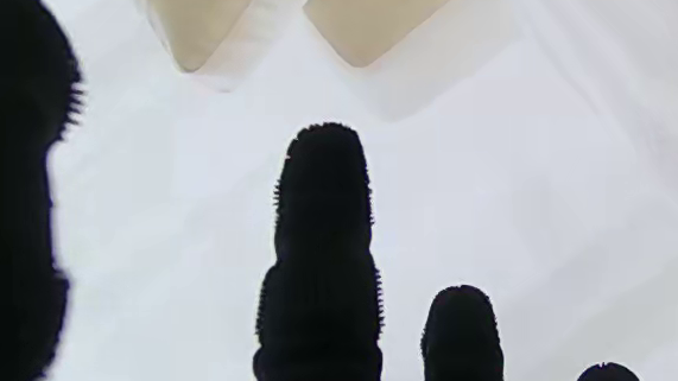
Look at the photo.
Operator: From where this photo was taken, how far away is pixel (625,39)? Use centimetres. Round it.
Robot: 43
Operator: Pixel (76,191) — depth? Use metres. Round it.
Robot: 0.51
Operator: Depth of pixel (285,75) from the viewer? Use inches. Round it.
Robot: 19
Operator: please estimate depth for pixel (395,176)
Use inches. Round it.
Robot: 19
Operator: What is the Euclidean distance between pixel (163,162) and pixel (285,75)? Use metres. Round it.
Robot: 0.11
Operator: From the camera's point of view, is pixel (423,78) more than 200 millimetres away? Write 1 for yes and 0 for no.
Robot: 1
